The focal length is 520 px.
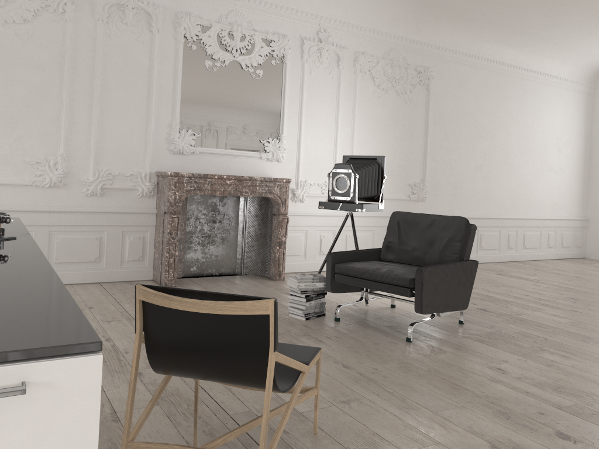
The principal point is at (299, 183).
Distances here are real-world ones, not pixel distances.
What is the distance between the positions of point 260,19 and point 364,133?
85.5 inches

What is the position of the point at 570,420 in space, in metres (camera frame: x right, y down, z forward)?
(1.43, 1.26, 2.73)

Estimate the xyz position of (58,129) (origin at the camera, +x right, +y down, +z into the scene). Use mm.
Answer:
(-2496, -557, 5362)

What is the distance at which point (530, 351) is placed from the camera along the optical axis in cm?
393

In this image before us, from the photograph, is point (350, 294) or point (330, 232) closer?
point (350, 294)

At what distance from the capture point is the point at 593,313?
5.36 m

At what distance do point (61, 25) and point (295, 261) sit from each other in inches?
154

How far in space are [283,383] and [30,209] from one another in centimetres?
411

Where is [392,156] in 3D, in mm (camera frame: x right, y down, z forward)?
(1393, -391, 7721)

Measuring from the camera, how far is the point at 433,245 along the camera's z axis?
466cm

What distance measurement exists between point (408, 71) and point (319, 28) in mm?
1660

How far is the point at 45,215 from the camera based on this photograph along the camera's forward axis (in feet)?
17.4

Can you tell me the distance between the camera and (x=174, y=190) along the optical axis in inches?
218

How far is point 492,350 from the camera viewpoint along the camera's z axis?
3.90m

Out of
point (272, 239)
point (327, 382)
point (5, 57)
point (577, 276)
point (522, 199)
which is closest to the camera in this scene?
point (327, 382)

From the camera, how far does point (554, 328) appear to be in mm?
4630

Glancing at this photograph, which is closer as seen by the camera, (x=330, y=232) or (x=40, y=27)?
(x=40, y=27)

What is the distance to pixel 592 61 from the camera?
32.1 feet

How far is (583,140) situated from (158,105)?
8487 millimetres

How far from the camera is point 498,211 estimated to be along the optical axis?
8999mm

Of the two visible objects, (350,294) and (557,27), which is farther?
(557,27)

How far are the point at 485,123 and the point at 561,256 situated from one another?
3300mm

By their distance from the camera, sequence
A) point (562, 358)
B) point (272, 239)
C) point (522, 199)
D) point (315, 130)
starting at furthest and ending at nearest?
point (522, 199)
point (315, 130)
point (272, 239)
point (562, 358)
